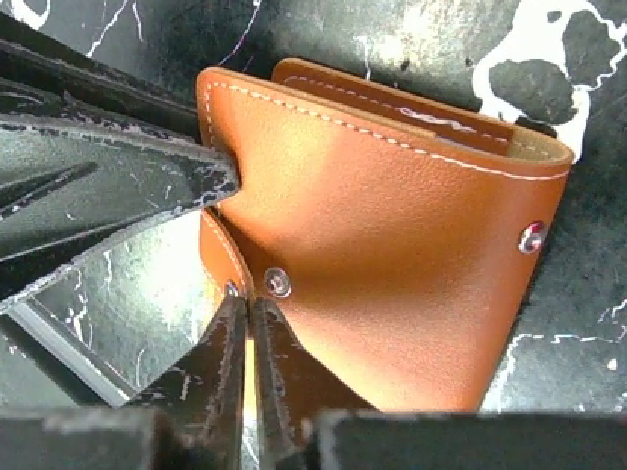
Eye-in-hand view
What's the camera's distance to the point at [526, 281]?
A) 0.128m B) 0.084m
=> A
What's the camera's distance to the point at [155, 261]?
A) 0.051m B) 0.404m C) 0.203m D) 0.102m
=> C
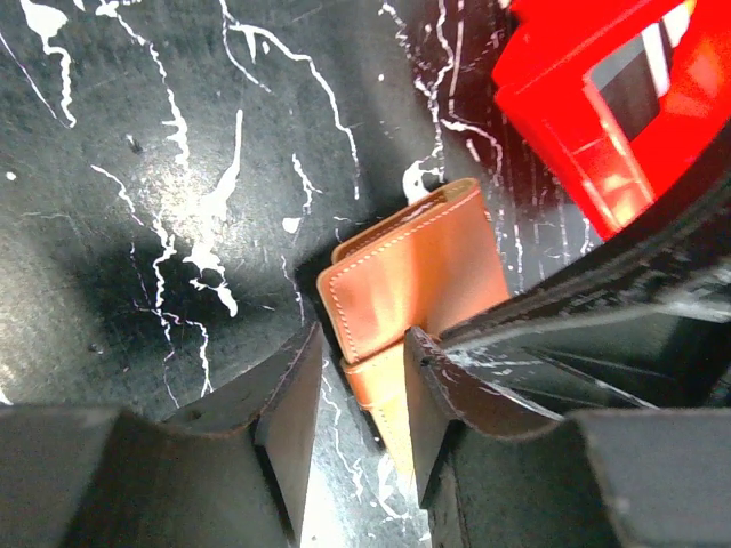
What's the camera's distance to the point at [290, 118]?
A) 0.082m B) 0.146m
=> B
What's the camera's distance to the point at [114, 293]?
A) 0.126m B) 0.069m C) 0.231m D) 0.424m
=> A
